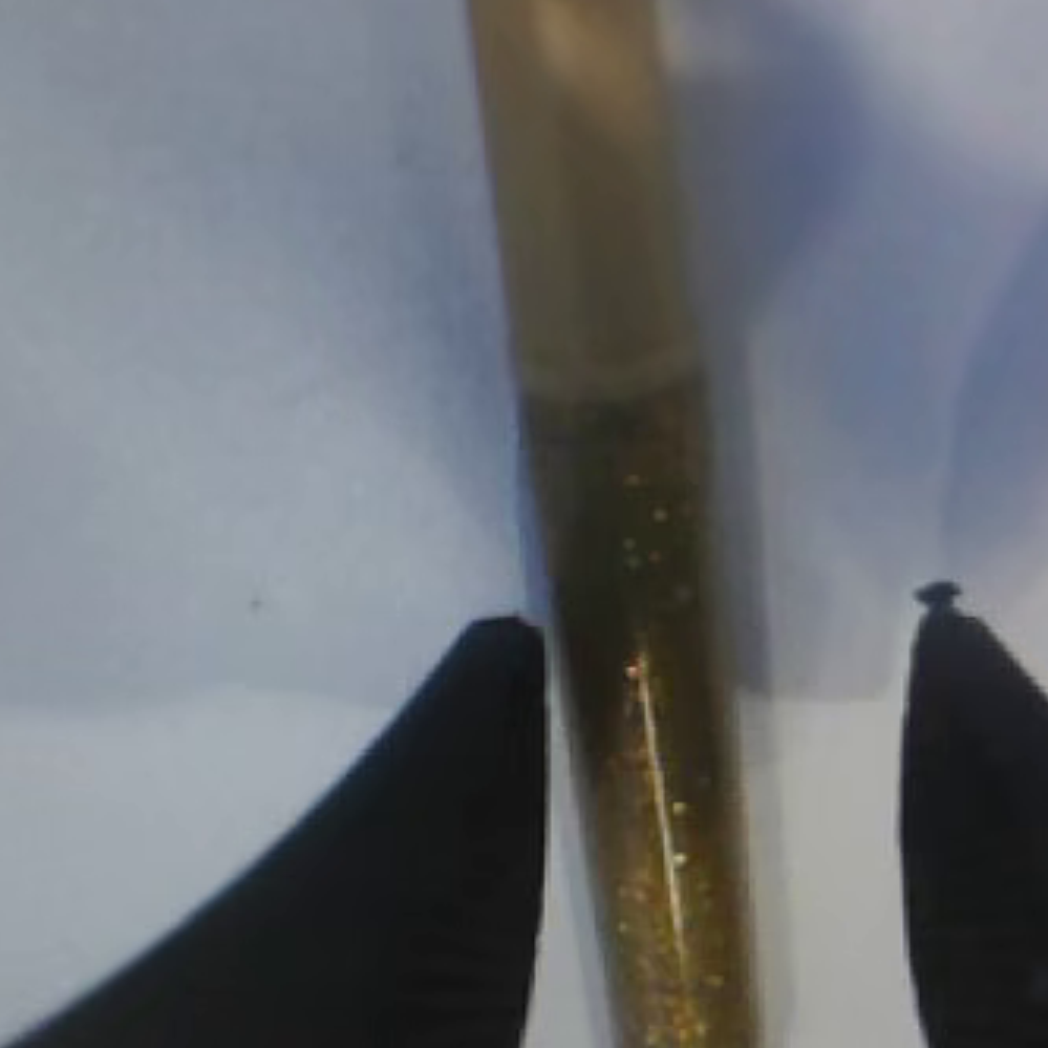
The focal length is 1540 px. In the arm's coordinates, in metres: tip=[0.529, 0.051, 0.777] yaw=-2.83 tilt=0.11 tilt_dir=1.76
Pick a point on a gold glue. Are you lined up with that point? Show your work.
Gold glue: at (612, 568)
Spot straight below the gripper: (728, 731)
Error right in the picture ≈ -0.009 m
Error up in the picture ≈ 0.015 m
Picture right, in the arm's axes = (cos(yaw), sin(yaw)) = (cos(-2.83), sin(-2.83)) = (-0.952, -0.307)
Picture up, in the arm's axes = (-sin(yaw), cos(yaw)) = (0.307, -0.952)
Move = error right · picture right + error up · picture up = -0.009 · (-0.952, -0.307) + 0.015 · (0.307, -0.952) = (0.013, -0.012) m
New position = tip + move = (0.529, 0.051) + (0.013, -0.012) = (0.542, 0.039) m
Distance to move = √(0.013² + (-0.012)²) = 0.018 m
Lined up (within 0.02 m)? 0.018 < 0.02, so yes
